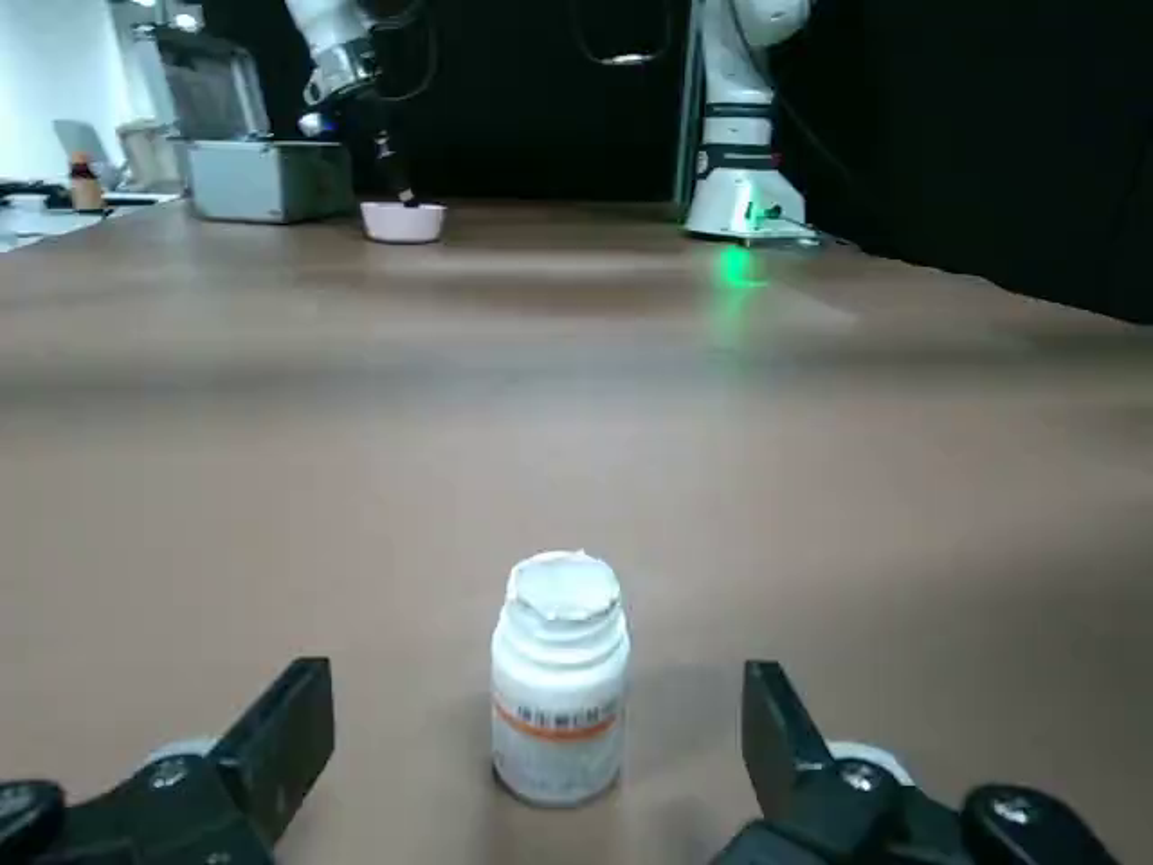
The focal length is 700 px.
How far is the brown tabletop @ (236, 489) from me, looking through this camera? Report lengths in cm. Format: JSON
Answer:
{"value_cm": 31.2}
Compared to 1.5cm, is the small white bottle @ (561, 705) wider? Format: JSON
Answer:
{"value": true}
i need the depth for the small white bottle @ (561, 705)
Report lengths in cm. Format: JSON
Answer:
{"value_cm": 15.8}
